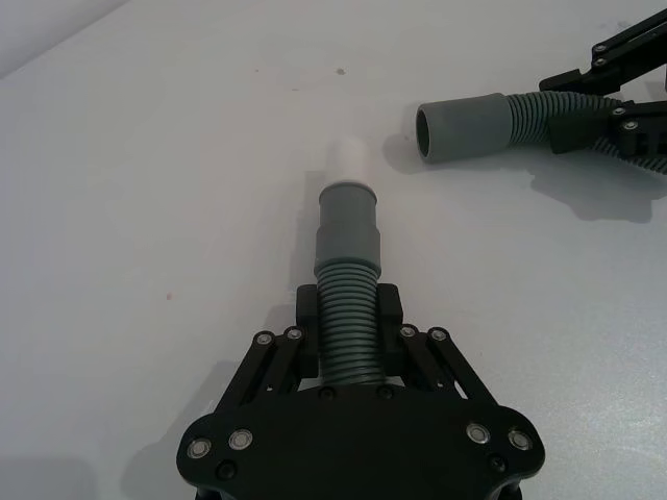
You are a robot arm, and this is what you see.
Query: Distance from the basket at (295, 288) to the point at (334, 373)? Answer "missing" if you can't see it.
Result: missing
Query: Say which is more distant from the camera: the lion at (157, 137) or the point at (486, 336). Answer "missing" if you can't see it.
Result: missing
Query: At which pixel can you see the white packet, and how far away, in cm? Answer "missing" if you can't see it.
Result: missing
Query: What's the as-the-crow-flies distance from the white spigot at (348, 160) to the point at (413, 64)? Answer "missing" if you can't see it.
Result: Roughly 9.2 centimetres.
